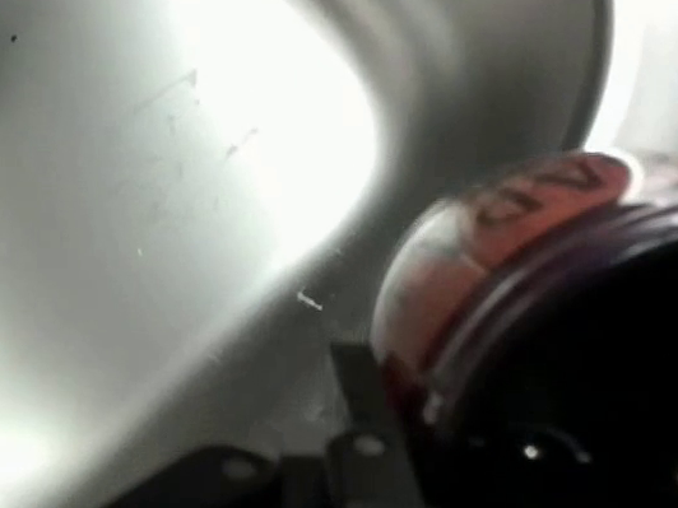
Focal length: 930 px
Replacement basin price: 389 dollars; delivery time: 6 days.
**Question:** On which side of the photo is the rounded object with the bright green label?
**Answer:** It is on the right side, but its label is reddish-orange, not green.

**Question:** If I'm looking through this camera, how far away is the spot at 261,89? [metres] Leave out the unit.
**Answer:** 0.401

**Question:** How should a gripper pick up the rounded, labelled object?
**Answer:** Grip its sides gently and keep it steady

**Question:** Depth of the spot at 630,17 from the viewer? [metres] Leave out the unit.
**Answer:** 0.263

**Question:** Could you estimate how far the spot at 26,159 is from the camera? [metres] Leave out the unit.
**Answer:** 0.402

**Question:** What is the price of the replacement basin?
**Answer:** 389 dollars

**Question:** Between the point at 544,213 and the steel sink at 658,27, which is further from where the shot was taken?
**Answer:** steel sink

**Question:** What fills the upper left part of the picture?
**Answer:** It is a shiny grey metal surface that looks like part of a sink or basin.

